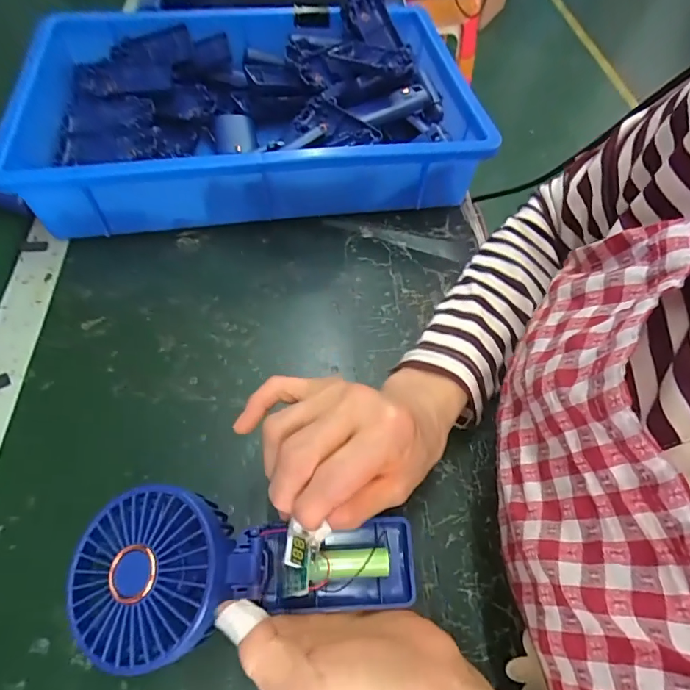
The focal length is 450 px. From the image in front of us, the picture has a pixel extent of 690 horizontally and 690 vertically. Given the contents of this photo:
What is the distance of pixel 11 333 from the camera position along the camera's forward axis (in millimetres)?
373

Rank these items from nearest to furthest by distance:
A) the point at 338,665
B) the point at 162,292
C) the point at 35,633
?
the point at 338,665, the point at 35,633, the point at 162,292

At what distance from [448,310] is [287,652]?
227 mm

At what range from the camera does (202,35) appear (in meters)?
0.53

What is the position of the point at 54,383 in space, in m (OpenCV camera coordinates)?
(-0.222, 0.030, 0.349)

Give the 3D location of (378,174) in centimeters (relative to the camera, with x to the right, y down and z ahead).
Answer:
(3.1, -15.7, 42.0)

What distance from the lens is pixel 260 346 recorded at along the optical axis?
1.237 ft

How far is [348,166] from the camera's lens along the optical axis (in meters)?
0.40

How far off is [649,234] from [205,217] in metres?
0.36

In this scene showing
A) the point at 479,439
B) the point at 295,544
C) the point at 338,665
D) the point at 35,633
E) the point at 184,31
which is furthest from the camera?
the point at 184,31

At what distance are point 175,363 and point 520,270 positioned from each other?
0.895 ft

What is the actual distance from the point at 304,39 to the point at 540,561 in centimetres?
60.0

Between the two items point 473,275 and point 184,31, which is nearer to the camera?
point 473,275

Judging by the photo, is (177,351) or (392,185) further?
(392,185)

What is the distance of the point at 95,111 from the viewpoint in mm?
491

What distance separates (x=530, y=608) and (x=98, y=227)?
0.44 meters

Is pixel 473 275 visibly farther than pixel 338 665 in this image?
Yes

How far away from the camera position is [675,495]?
5.81 inches

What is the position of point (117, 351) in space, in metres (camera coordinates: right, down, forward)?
(-0.184, 0.006, 0.369)

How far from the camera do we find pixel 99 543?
0.25 meters

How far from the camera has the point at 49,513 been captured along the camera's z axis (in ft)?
0.97

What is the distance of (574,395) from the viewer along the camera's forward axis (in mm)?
181

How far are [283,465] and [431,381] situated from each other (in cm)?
11.5
